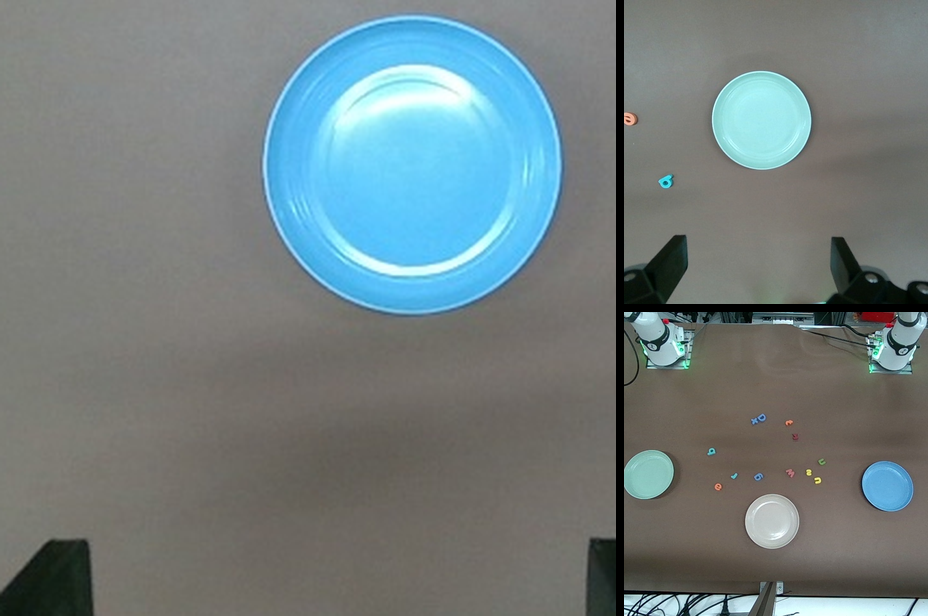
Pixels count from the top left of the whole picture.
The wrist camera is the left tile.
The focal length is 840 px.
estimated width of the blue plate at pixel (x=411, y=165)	199 mm
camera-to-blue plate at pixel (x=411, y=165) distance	576 mm
